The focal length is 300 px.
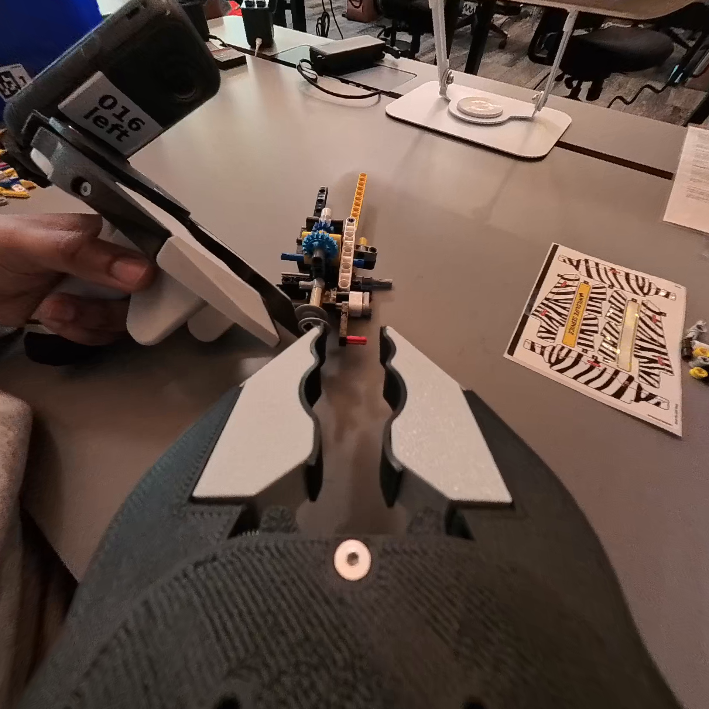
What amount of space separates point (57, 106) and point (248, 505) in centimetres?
22.2

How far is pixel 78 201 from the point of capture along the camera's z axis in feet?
0.946

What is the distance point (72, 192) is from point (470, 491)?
182 mm

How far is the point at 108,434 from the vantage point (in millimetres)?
170

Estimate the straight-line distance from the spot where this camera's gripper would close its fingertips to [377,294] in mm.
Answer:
90

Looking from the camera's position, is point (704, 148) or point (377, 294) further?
point (704, 148)

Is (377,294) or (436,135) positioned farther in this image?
(436,135)

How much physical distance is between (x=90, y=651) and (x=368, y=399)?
15.1cm

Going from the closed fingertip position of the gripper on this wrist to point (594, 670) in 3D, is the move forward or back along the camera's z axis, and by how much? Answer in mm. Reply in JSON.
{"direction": "back", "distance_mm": 113}

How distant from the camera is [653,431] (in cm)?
17.8

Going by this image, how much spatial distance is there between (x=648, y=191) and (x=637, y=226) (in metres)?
0.078

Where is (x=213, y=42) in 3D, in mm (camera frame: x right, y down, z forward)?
(-269, -594, 566)

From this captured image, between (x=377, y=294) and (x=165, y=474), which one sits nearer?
(x=165, y=474)

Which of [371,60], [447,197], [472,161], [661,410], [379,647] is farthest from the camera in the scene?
[371,60]

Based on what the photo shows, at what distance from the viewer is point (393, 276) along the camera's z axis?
0.245 metres

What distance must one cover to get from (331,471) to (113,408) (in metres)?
0.137

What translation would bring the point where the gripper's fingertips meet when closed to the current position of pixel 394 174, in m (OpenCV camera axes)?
(0.044, -0.185, 0.178)

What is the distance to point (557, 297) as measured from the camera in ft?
0.777

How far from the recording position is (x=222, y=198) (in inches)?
11.78

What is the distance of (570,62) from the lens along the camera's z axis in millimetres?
1587

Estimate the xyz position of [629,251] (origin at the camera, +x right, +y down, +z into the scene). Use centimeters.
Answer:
(24.8, -9.3, 26.8)

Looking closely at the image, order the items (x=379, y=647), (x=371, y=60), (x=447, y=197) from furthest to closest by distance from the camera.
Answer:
(x=371, y=60), (x=447, y=197), (x=379, y=647)

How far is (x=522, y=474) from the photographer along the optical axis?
6.8 centimetres

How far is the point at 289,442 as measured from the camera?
0.075 m

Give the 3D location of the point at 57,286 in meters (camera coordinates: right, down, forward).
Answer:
(-0.166, -0.038, 0.167)

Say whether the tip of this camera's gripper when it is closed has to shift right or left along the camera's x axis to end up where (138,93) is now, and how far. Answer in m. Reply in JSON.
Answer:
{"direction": "left", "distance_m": 0.116}

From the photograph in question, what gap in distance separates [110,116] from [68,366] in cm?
15.1
